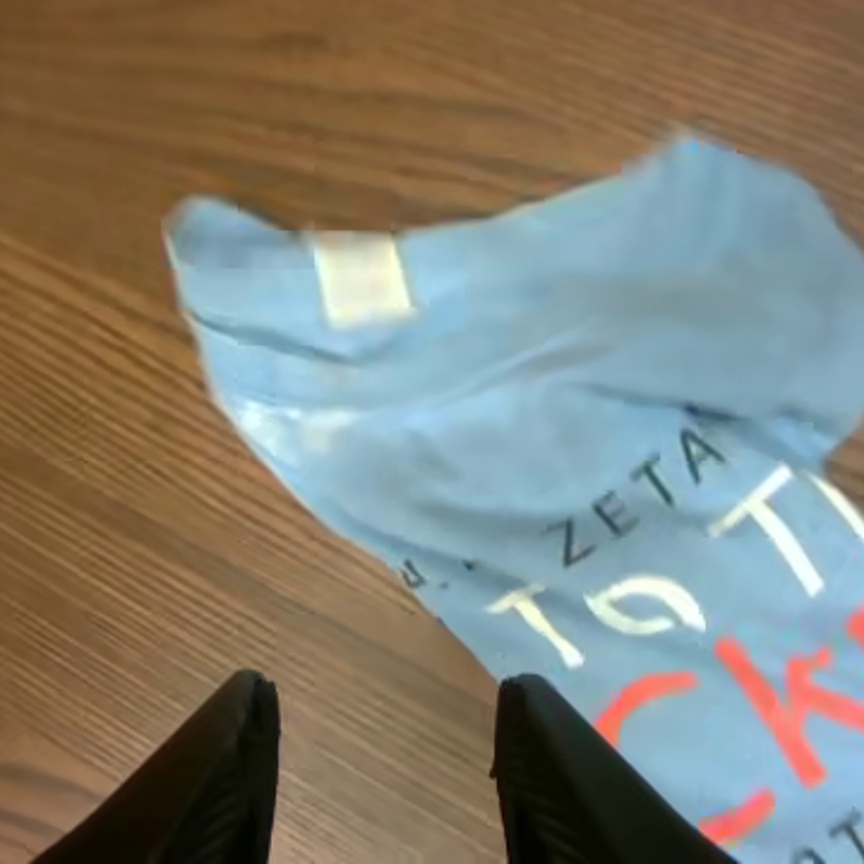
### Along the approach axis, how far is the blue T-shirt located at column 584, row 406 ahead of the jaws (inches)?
5.5

